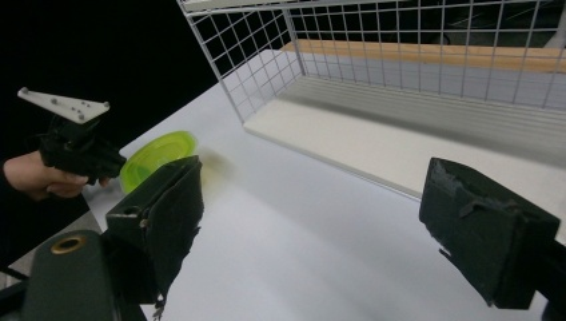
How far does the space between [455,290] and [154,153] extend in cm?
39.0

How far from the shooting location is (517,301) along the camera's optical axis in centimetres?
6.6

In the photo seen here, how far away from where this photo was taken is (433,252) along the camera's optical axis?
24.3 centimetres

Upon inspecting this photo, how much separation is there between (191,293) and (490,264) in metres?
0.283

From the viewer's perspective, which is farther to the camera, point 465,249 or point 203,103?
point 203,103

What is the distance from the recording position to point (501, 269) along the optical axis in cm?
6.4

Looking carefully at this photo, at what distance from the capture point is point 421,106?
0.358 m

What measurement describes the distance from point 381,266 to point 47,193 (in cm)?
46.1

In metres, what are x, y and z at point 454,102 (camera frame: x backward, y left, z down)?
(-0.344, -0.206, -0.069)

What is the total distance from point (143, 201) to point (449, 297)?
0.235 m

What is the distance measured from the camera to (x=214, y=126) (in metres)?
0.519

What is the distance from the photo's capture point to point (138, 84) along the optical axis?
96.6 centimetres

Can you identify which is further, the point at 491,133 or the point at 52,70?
the point at 52,70

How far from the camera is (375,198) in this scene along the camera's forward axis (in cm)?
30.0

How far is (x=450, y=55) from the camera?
0.441m

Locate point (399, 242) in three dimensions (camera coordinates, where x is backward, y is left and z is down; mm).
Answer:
(-258, -105, 73)

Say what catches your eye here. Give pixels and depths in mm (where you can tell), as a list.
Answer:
- lime-green container (156, 157): 419 mm
- wire shelf rack (399, 74)

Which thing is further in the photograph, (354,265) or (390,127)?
(390,127)
